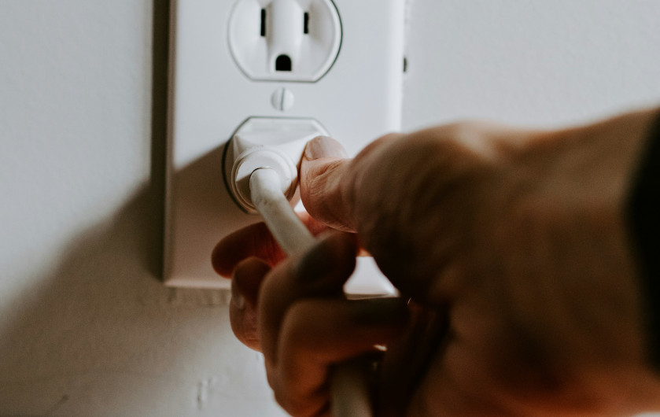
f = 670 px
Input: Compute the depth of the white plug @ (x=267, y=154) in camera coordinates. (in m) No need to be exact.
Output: 0.19 m
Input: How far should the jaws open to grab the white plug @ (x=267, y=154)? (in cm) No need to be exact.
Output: 3 cm
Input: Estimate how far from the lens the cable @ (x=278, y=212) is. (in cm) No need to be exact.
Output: 16 cm
